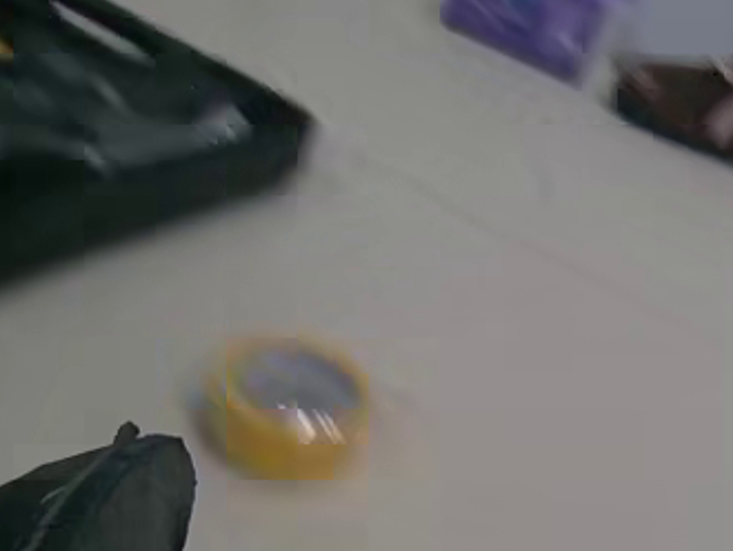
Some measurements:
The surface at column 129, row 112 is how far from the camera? 36.0 centimetres.
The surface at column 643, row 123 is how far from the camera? 62.7 centimetres.
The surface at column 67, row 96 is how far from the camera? 34.9 centimetres.
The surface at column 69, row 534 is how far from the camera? 6.8 centimetres.
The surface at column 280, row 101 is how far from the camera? 39.7 centimetres.
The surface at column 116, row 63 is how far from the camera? 39.3 centimetres.
